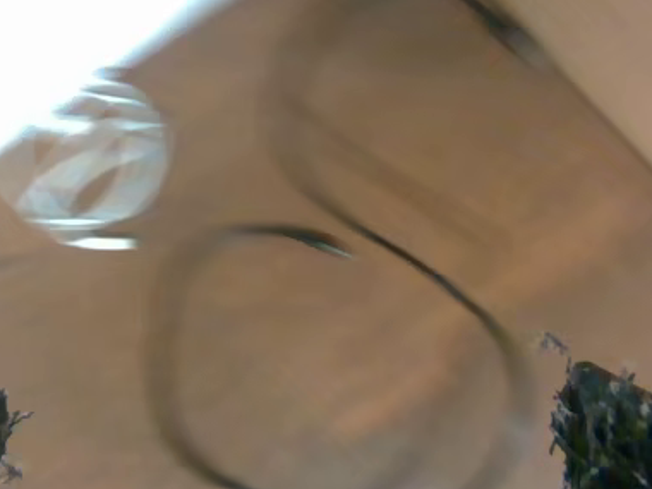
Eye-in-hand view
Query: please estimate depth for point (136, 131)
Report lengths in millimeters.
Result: 426
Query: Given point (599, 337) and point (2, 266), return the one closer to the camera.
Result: point (599, 337)
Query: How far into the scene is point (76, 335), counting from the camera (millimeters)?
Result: 402
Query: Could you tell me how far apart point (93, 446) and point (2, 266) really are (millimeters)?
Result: 161
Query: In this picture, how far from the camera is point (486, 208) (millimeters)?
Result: 378
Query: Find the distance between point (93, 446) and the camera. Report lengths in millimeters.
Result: 384
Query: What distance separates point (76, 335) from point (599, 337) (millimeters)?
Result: 353
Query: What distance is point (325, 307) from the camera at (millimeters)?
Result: 381
